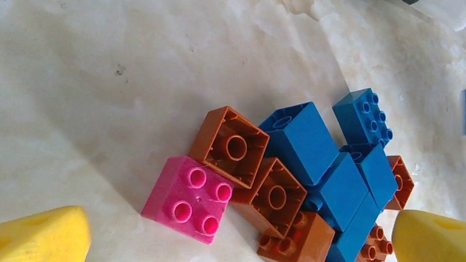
To reach the blue brick seen at [301, 141], does the orange lego seen at [229, 144] need to go left or right, judging by the image? Answer: right
Down or up in the picture: which way must the blue brick seen at [301, 141] go to end up at the magenta brick seen at [187, 201]? Answer: down
Does going left move the gripper toward the magenta brick seen at [187, 201]? Answer: yes
Moving 0.04 m along the pointing direction, do the gripper's fingertips overshoot the blue brick seen at [301, 141]? Answer: no
